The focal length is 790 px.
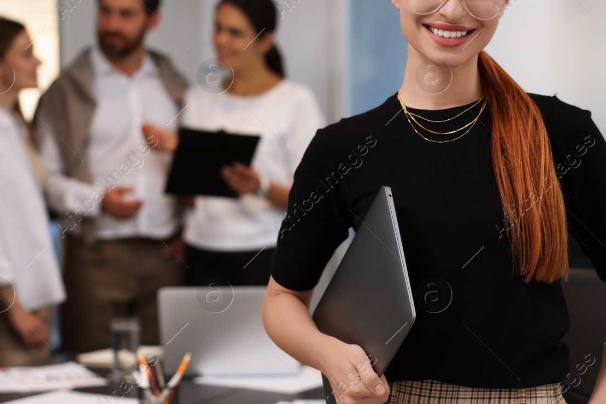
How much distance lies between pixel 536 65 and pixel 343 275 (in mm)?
3155

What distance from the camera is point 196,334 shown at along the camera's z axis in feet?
7.06

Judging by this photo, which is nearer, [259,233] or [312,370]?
[312,370]

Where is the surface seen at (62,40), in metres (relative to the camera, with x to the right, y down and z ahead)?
(-1.36, -0.91, 4.45)

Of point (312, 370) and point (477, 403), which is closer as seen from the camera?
point (477, 403)

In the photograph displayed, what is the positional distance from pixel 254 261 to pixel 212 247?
0.68 feet

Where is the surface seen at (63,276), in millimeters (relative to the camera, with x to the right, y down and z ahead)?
(-1163, 363, 3854)

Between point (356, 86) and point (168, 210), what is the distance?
4.51 feet

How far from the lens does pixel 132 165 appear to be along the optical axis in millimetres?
3694

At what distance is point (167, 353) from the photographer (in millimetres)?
2178

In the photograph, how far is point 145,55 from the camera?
3.82 meters

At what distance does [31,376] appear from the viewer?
2228 millimetres

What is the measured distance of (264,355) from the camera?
2156mm

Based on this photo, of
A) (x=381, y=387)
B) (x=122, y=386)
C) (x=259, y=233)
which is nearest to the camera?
(x=381, y=387)

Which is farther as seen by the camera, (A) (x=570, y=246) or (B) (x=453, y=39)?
(A) (x=570, y=246)

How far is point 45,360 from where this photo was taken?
8.35 ft

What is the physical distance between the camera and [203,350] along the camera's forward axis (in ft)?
7.12

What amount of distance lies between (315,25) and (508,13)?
1.07 m

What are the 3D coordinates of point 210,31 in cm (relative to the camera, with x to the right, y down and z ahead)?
(-51, -93, 431)

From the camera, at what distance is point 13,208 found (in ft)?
10.5

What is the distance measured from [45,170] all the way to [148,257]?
0.60m

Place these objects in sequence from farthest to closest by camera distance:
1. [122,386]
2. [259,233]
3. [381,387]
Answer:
1. [259,233]
2. [122,386]
3. [381,387]

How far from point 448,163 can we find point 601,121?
3.01 metres
